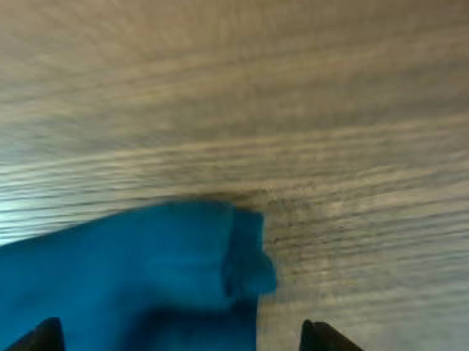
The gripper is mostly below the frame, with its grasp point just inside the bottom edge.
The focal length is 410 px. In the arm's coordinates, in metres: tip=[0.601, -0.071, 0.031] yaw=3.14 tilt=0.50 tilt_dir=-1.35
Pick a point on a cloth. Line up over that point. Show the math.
Cloth: pixel (151, 277)
Going straight down, the gripper lands at: (203, 309)
Offset right in the image ≈ -0.016 m
Offset up in the image ≈ 0.010 m
Image right, in the arm's axes = (cos(yaw), sin(yaw)) = (cos(3.14), sin(3.14)) = (-1.000, 0.002)
Image up, in the arm's axes = (-sin(yaw), cos(yaw)) = (-0.002, -1.000)
Move = offset right · image right + offset up · image up = -0.016 · (-1.000, 0.002) + 0.010 · (-0.002, -1.000) = (0.016, -0.010) m
New position = tip + move = (0.601, -0.071) + (0.016, -0.010) = (0.617, -0.081) m
Distance to move = √(0.016² + (-0.010)²) = 0.019 m
Lined up before the move (within 0.02 m)? 0.019 < 0.02, so yes
